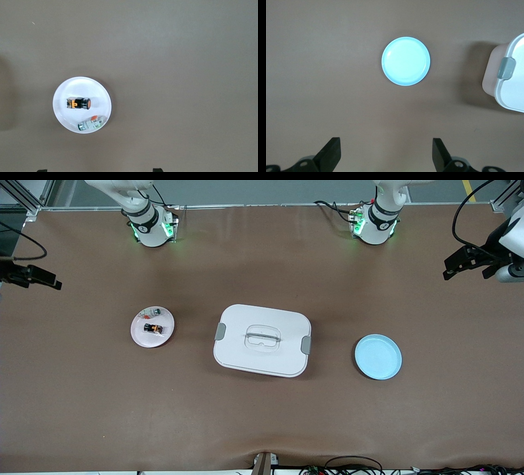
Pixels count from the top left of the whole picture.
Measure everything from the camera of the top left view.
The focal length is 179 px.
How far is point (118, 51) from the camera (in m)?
0.523
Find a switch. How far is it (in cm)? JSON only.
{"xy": [77, 103], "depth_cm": 53.4}
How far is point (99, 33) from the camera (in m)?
0.512
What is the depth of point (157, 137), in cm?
59.2
